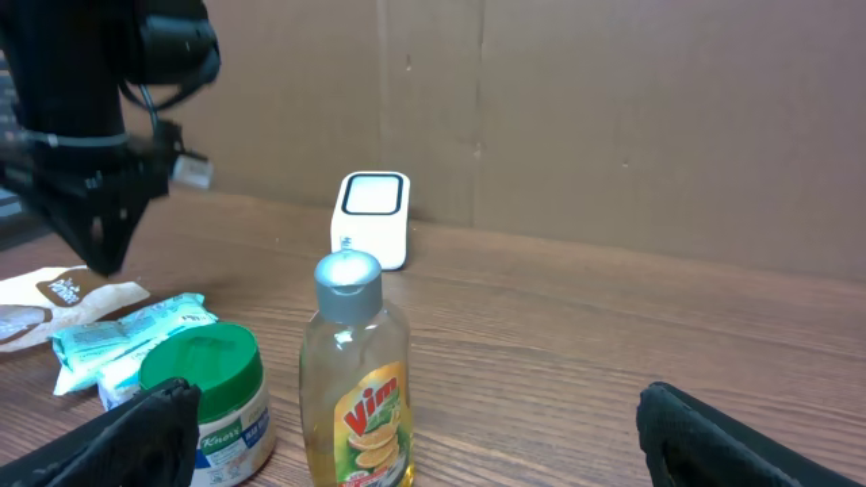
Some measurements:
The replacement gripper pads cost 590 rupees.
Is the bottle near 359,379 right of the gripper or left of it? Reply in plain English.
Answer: For the bottle near 359,379, it's left.
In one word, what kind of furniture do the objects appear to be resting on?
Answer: Table
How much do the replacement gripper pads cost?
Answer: The replacement gripper pads cost 590 rupees.
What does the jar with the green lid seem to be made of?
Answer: Plastic
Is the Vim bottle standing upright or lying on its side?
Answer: The Vim bottle is standing upright.
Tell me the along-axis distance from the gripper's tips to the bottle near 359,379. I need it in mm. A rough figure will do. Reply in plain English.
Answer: 91 millimetres.
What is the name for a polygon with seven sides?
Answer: A heptagon
